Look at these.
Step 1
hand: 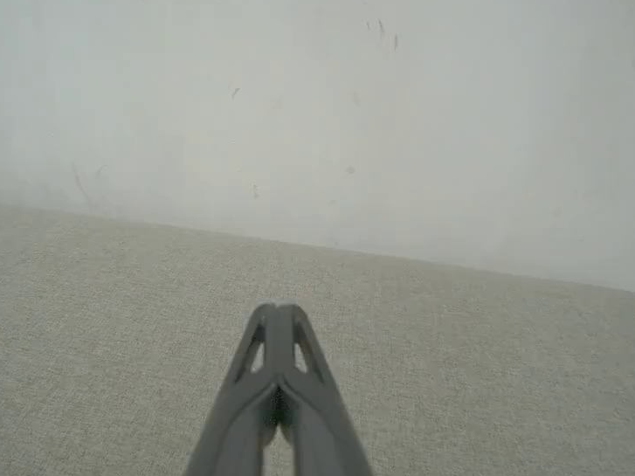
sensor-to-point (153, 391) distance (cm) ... 25.6
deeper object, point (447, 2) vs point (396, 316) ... point (447, 2)
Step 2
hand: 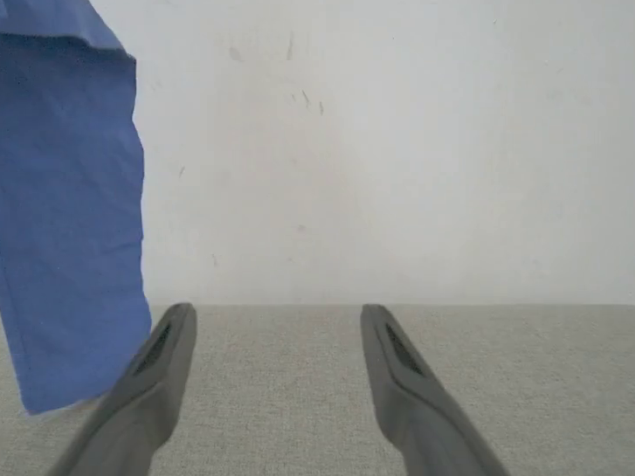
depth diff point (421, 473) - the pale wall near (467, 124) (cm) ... -47.7
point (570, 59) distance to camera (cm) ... 52.7
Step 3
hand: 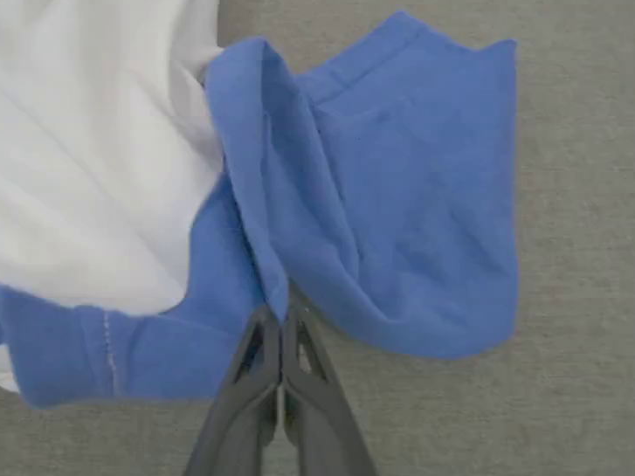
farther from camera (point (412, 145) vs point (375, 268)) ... point (412, 145)
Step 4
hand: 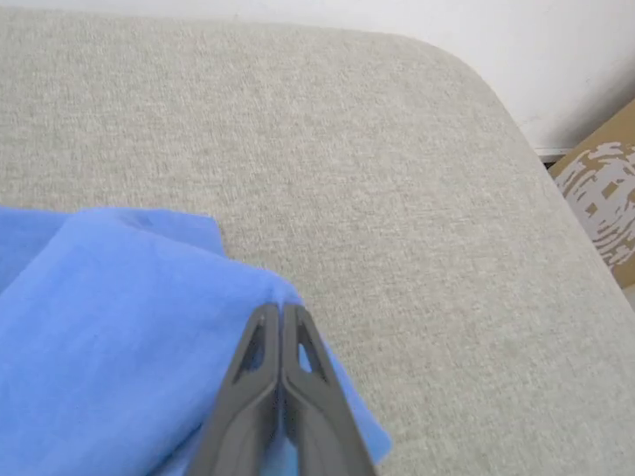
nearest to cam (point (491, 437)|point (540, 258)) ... point (491, 437)
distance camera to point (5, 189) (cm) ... 17.0
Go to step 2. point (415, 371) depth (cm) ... 9.0
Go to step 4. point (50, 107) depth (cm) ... 20.0
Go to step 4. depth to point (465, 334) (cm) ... 19.3
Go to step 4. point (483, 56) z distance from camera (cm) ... 54.0
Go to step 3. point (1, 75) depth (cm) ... 19.8
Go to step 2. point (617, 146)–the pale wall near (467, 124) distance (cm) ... 18.2
